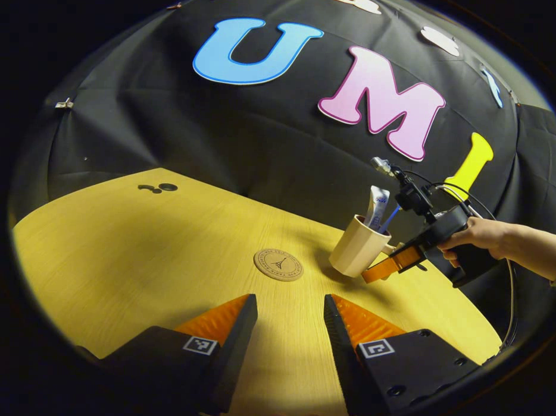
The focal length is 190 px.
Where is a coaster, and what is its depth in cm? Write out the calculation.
Location: (279, 265)
Edge pixels: (253, 257), (302, 273)
Span in pixels = √((302 - 253)² + (273 - 257)²) = 52 px
True span ≈ 9.0 cm
Distance from the camera = focal length · true span / span in pixels = 190 · 9.0 / 52 = 32.9 cm
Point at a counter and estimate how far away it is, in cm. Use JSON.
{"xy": [152, 244], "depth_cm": 22.7}
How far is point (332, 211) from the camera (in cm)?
57.8
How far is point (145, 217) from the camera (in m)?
0.269
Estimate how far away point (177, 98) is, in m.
0.366
